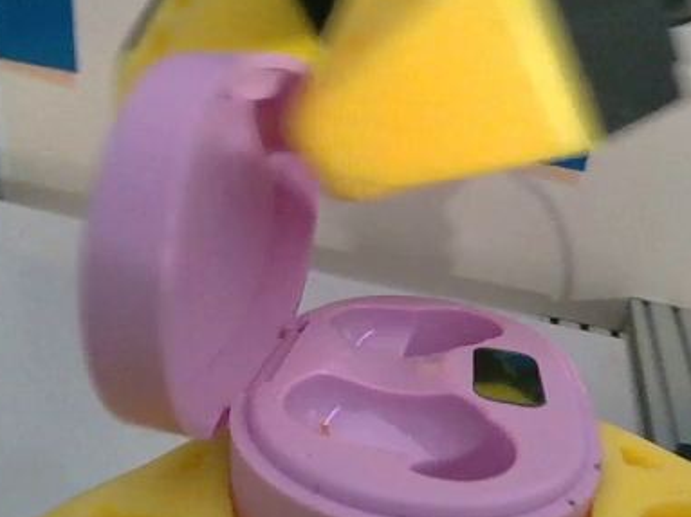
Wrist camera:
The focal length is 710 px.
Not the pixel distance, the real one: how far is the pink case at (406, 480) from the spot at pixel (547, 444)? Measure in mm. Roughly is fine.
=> 16 mm
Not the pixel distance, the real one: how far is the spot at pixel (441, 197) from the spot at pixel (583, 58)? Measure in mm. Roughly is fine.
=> 622 mm
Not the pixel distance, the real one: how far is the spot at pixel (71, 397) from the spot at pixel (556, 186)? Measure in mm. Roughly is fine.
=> 455 mm
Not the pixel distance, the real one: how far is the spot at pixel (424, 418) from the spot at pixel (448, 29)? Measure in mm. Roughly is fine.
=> 45 mm
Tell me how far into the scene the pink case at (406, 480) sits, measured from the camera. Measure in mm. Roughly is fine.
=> 66 mm
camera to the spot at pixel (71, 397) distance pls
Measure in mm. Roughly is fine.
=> 527 mm
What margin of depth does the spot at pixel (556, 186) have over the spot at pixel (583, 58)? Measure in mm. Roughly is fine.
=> 581 mm
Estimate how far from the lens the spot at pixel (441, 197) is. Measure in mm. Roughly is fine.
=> 708 mm
